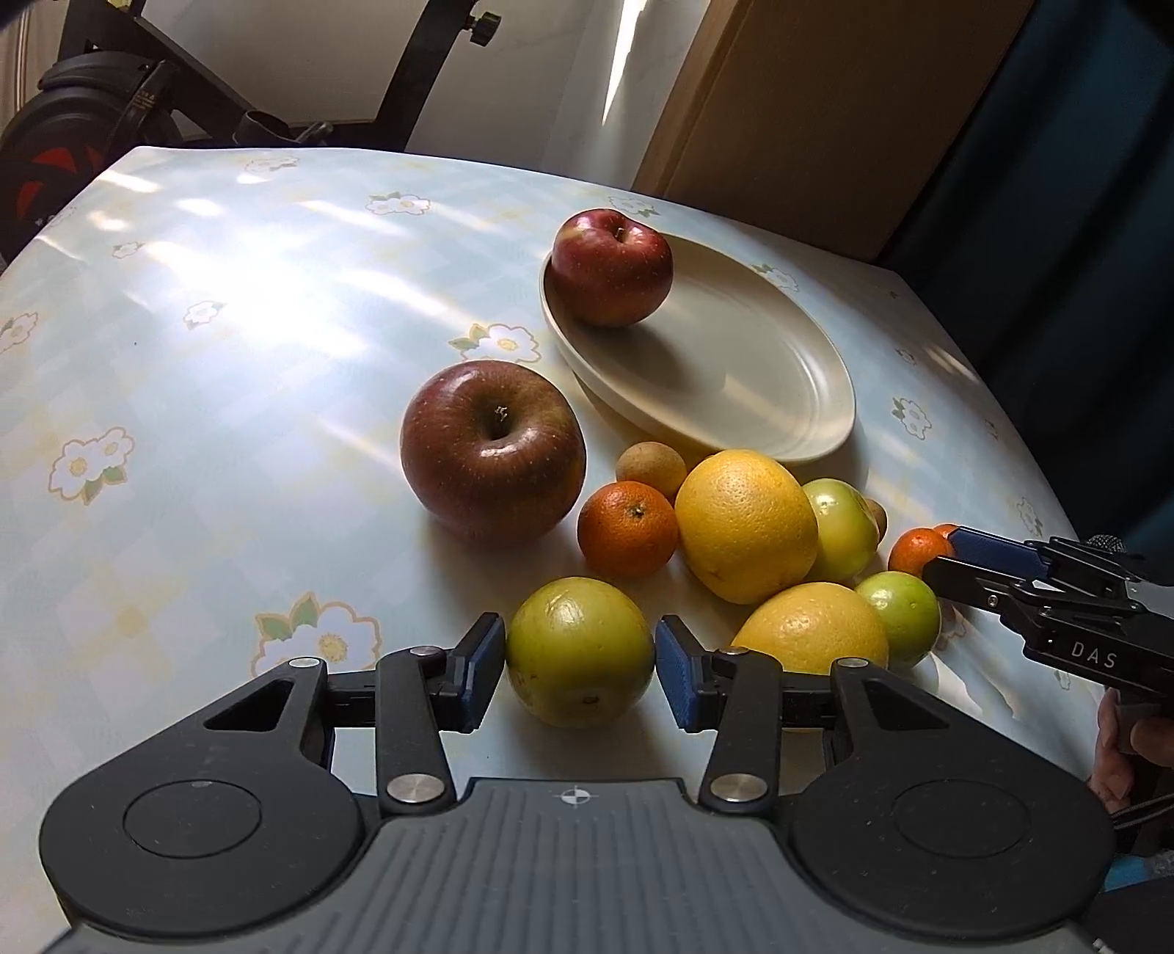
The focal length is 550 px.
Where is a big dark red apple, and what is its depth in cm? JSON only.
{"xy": [494, 459], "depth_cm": 16.8}
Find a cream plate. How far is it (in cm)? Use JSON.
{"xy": [770, 382], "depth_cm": 32.1}
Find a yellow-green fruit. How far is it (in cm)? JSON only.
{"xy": [580, 649], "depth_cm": 13.3}
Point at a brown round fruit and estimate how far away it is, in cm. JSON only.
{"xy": [649, 470], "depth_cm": 22.7}
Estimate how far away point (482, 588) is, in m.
0.200
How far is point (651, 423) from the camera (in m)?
0.243
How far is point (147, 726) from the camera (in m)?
0.130
